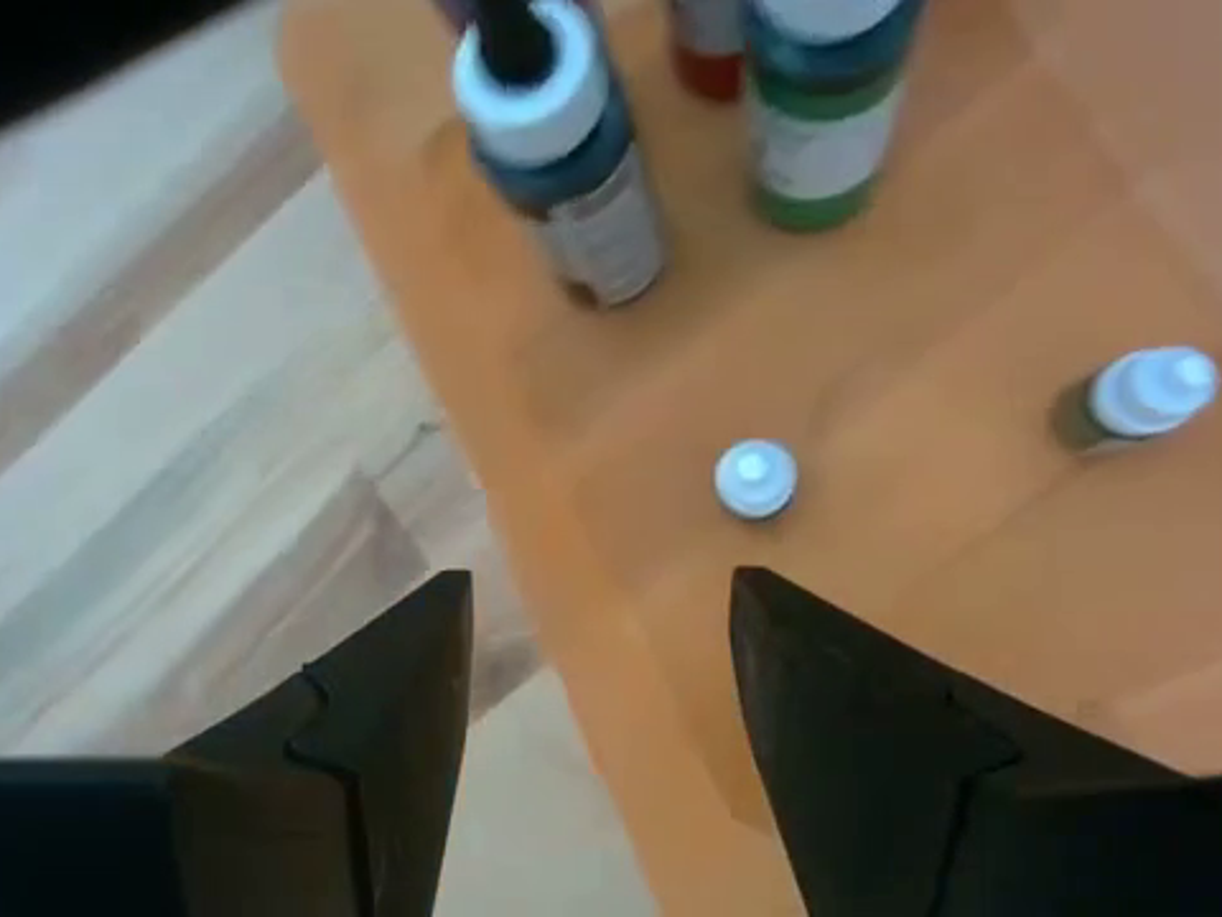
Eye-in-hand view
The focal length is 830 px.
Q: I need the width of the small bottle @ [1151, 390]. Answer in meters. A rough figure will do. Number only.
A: 0.02
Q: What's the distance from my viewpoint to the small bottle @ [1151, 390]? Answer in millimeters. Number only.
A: 174
